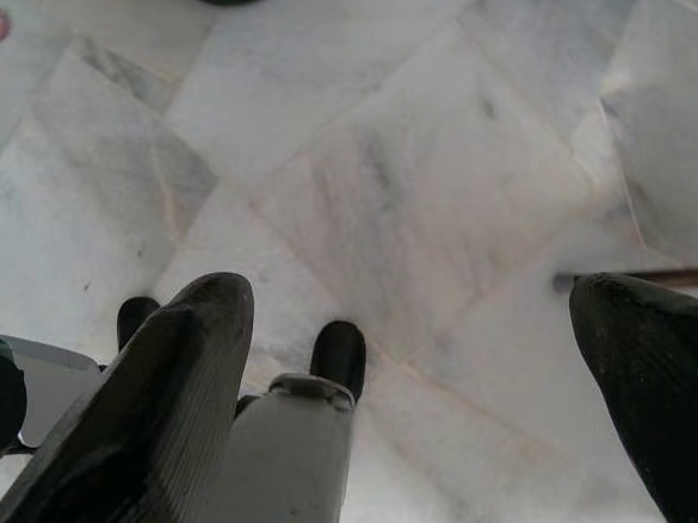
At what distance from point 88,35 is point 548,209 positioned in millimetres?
711

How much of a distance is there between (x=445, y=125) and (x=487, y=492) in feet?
1.643

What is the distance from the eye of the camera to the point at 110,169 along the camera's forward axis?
2.287 feet

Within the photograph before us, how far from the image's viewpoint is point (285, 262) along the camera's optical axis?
67.5cm

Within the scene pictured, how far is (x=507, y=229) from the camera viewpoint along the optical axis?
0.666 meters

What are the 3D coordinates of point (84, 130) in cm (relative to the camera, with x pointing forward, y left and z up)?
(70.2, 39.1, 19.4)

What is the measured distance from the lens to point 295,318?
671 millimetres

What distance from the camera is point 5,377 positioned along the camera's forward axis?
0.356 metres

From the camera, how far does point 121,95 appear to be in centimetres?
69.8

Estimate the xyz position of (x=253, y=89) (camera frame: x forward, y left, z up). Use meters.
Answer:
(0.683, 0.137, 0.245)

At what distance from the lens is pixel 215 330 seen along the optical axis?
7.7cm

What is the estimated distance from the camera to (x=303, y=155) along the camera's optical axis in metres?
0.678

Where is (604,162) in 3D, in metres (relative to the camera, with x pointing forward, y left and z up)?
(0.666, -0.348, 0.136)

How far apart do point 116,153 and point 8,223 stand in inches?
7.63

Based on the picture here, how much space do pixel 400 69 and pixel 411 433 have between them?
50.0 cm

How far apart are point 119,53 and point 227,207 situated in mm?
283

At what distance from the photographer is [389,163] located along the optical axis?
0.673m

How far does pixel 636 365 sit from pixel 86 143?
2.563 ft
